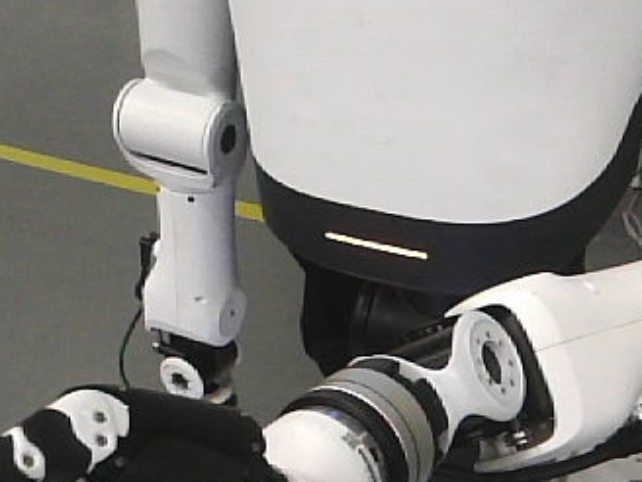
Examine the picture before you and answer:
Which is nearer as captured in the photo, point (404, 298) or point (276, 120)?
point (276, 120)

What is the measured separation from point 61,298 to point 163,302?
132.2cm

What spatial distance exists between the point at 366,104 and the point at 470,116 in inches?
2.58

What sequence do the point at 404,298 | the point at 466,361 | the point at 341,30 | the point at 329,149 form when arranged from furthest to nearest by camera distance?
the point at 404,298 → the point at 329,149 → the point at 341,30 → the point at 466,361

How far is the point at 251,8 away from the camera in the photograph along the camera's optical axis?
62.4cm

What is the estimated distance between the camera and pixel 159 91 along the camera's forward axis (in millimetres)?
818

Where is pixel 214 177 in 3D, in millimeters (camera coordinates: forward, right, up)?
(829, -91, 54)

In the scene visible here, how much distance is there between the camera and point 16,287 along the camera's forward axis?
2.24 metres

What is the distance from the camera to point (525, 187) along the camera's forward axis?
23.19 inches

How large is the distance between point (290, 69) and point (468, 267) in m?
0.17

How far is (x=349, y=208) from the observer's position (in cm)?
64.1

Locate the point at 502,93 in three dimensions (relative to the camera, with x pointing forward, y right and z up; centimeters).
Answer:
(56.0, 10.4, 8.5)

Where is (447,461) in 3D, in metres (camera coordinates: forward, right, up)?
(0.496, 0.065, -0.115)

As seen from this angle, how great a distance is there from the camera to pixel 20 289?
222.6 cm

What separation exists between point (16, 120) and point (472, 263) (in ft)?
8.82

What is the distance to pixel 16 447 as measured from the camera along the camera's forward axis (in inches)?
15.52

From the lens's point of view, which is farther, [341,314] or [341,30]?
[341,314]

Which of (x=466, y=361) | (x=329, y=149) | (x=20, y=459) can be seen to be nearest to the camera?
(x=20, y=459)

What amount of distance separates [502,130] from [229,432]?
0.27 m

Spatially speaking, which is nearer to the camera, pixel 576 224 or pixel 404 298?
pixel 576 224

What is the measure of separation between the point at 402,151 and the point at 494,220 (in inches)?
2.81

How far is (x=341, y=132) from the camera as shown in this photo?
0.61 metres

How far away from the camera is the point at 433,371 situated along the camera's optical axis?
456 millimetres
